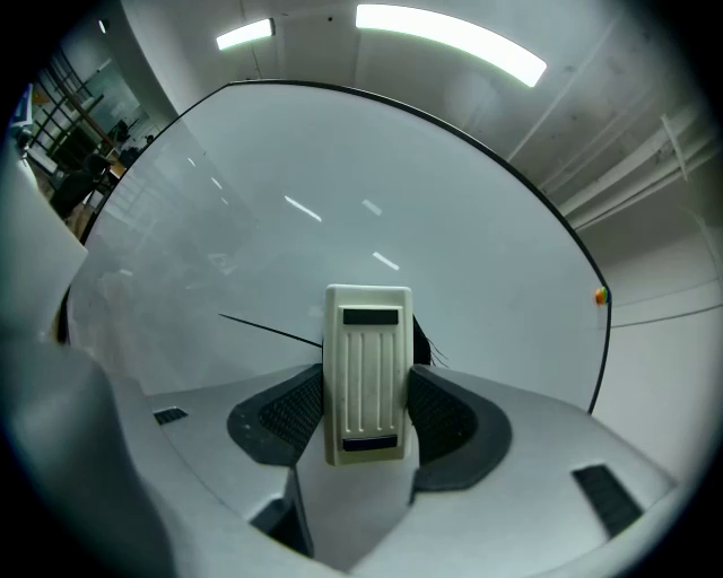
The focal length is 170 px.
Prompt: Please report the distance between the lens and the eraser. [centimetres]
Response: 8.8 cm

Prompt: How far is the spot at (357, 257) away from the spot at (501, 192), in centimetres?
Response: 22.1 cm

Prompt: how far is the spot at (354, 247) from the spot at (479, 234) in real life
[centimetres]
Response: 13.5 cm

